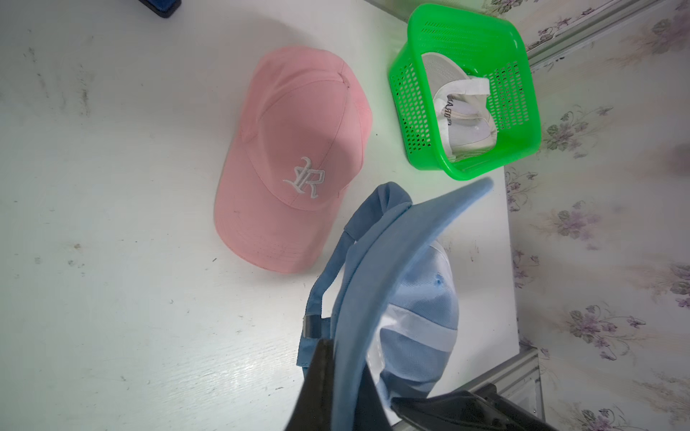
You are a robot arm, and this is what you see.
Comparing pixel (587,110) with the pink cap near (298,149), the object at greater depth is pixel (587,110).
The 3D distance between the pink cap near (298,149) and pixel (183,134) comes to 5.7 in.
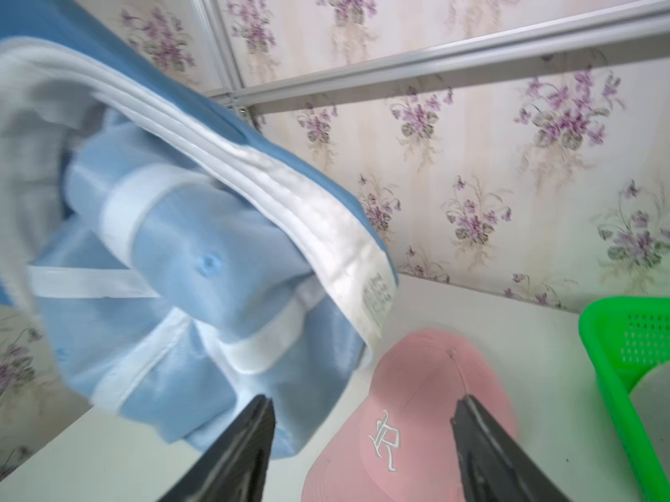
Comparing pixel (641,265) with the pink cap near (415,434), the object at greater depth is pixel (641,265).
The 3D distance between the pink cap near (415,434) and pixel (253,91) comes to 25.2 in.
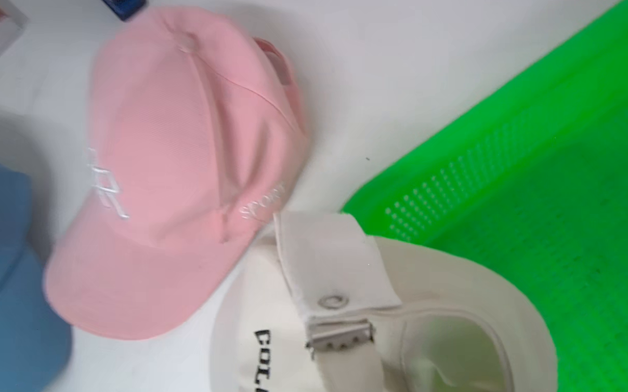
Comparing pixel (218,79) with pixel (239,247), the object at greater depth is pixel (239,247).
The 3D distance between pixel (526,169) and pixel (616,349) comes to 5.8 in.
